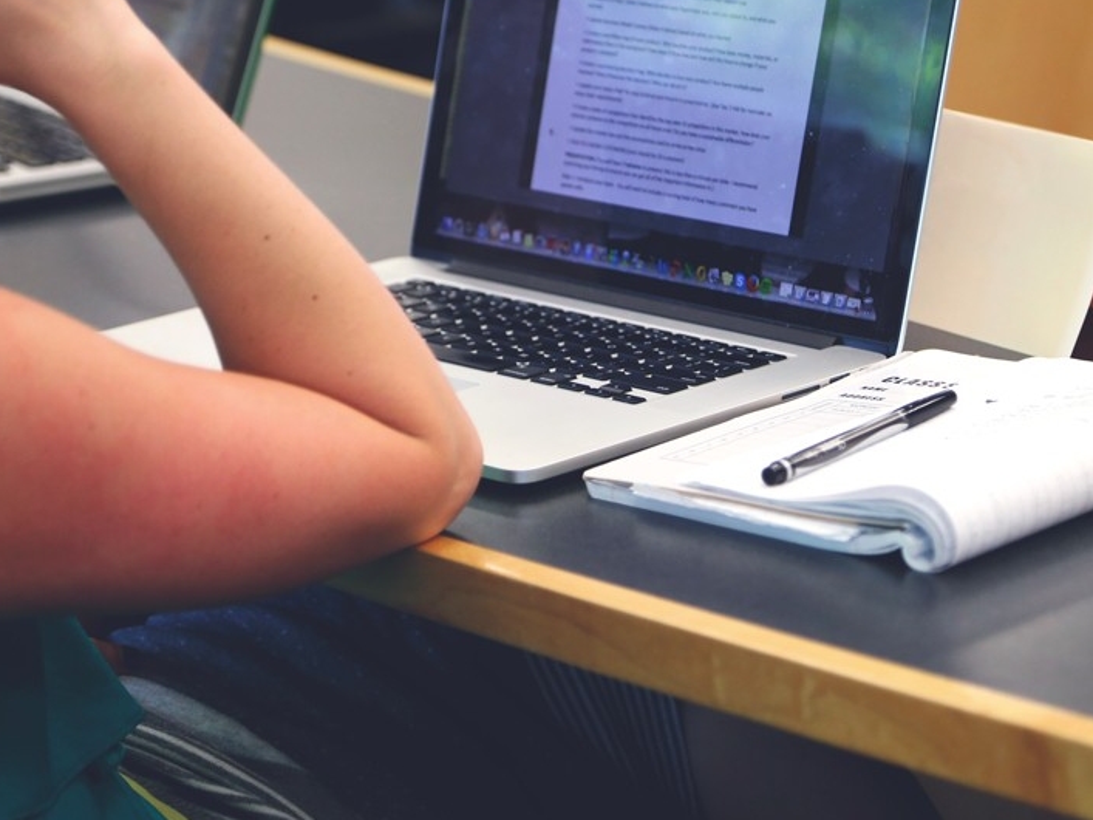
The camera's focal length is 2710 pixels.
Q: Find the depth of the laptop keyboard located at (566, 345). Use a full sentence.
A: The laptop keyboard located at (566, 345) has a depth from the camera of 1.33 metres.
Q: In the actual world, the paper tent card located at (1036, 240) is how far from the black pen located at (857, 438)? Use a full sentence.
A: In the real scene, the paper tent card located at (1036, 240) and the black pen located at (857, 438) are separated by 0.26 metres, point to point.
